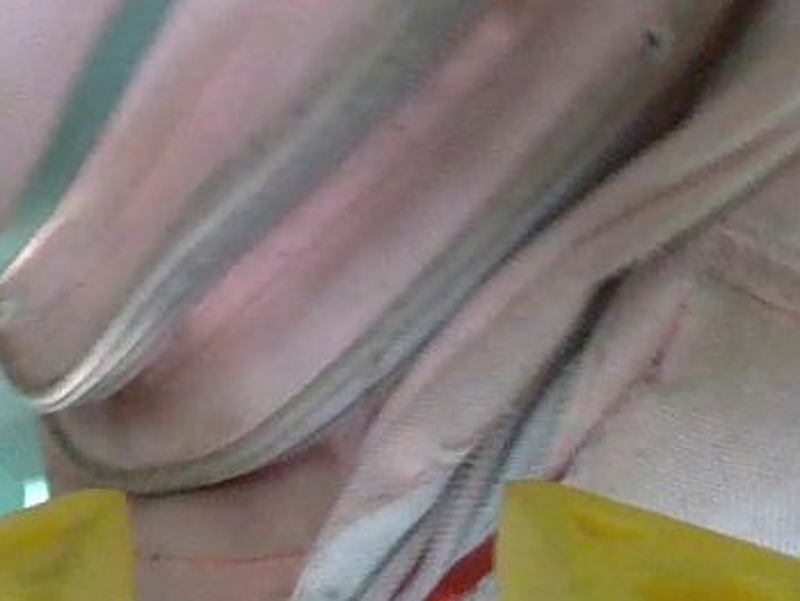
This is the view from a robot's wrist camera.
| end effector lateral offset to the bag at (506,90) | Right by 3 centimetres |
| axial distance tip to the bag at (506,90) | 6 centimetres |
